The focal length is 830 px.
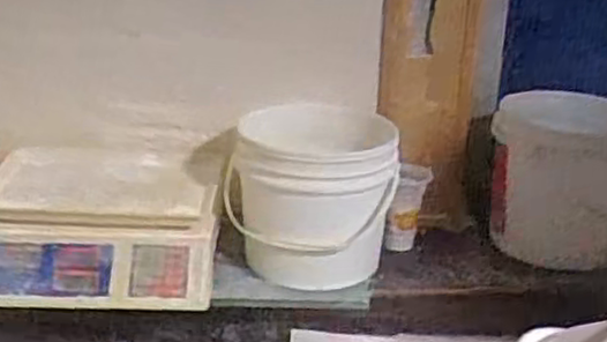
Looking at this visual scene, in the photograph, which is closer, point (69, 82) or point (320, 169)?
point (320, 169)

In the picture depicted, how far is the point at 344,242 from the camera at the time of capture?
3.880 feet

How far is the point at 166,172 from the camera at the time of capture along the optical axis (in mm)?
1338

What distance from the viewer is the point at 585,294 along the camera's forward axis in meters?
1.32

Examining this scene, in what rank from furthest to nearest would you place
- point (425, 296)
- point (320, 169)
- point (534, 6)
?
point (534, 6)
point (425, 296)
point (320, 169)

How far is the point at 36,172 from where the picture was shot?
1.27m

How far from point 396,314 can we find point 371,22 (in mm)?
537

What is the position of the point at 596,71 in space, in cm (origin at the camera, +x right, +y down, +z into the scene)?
(50.4, -17.2, 143.0)

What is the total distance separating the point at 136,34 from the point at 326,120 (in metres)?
0.32

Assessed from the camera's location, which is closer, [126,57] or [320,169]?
[320,169]

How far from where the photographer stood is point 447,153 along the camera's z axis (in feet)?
4.43

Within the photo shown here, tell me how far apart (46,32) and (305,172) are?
46.1 centimetres

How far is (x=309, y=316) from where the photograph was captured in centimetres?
125.7

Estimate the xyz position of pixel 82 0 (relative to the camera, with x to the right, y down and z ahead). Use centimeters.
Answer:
(-31.8, -24.5, 120.6)

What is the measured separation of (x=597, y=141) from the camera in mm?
1383

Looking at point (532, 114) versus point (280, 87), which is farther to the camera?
point (280, 87)

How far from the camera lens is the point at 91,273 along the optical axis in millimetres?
1134

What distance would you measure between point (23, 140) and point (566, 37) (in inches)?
36.92

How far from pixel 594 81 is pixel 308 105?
1.656ft

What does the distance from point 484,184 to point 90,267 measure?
0.63m

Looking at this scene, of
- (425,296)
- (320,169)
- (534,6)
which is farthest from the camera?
(534,6)

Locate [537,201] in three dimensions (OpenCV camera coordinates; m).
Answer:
(0.384, 0.050, 1.362)

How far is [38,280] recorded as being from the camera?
112.6cm
